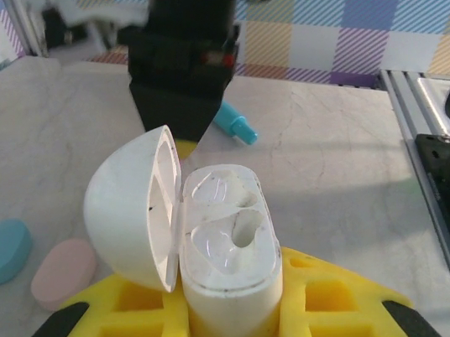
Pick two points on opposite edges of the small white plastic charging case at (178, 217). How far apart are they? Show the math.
Real size ≈ 4.3 cm
Edges: (104, 161), (280, 295)
Size in the image = sqrt((280 - 104)^2 + (295 - 161)^2) = 221 px
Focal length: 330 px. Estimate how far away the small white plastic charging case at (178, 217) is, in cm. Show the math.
Depth = focal length * real size / size in the image = 330 * 4.3 / 221 = 6.4 cm
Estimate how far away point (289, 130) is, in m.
0.478
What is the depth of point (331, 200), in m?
0.374
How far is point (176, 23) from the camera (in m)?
0.193
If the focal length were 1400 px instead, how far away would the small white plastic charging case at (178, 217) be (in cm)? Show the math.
Depth = focal length * real size / size in the image = 1400 * 4.3 / 221 = 27.2 cm
